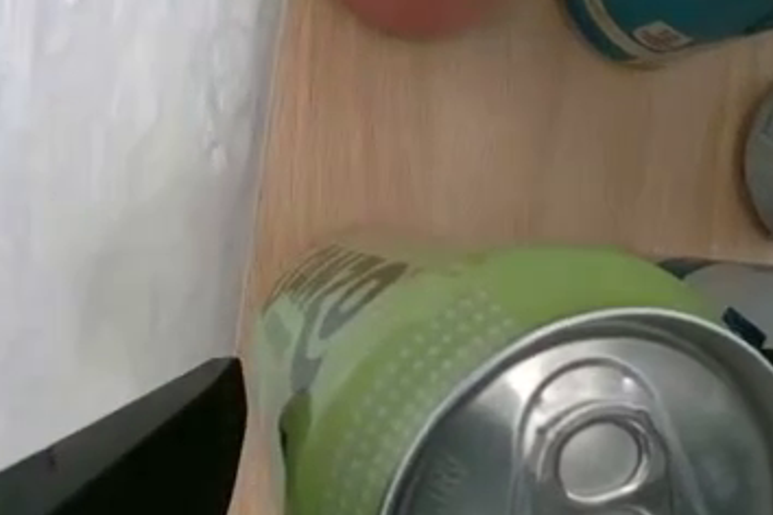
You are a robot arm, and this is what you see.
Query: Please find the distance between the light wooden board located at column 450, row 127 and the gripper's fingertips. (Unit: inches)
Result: 4.1 in
